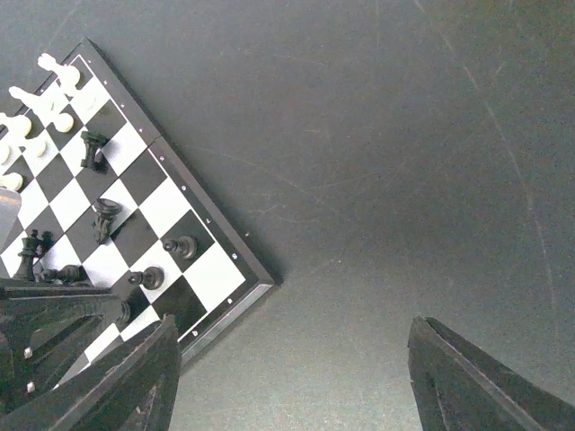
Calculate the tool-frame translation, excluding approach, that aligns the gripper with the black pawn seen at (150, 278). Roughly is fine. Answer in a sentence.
To center the black pawn seen at (150, 278) on the tool axis, the gripper moves 0.09 m to the left and 0.07 m down.
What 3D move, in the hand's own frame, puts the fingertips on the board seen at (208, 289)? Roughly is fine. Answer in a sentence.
The TCP reaches the board seen at (208, 289) after a tool-frame translation of 0.05 m to the left, 0.07 m down and 0.11 m forward.
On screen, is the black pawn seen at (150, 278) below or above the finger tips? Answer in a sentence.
The black pawn seen at (150, 278) appears above the finger tips in the shot.
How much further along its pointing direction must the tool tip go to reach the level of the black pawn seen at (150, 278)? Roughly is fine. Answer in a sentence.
Projected onto the approach axis, the distance from the fingertips to the black pawn seen at (150, 278) comes to 0.12 m.
